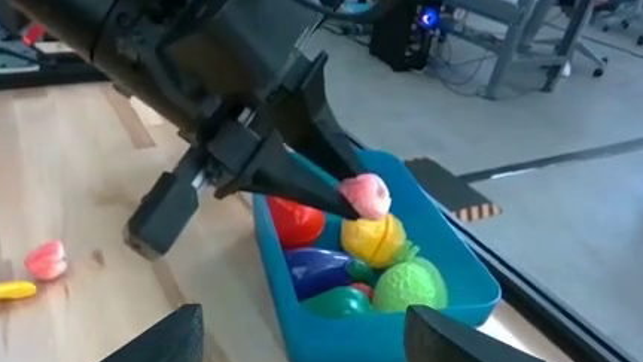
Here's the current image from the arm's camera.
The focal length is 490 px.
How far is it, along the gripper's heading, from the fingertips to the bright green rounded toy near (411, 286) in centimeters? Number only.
18.7
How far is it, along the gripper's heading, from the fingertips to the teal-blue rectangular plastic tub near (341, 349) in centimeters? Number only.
14.3
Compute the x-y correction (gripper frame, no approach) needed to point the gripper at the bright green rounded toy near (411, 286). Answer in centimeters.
8.0 to the right and 8.1 down
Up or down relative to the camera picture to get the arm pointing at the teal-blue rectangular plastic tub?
down
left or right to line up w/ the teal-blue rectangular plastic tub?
right
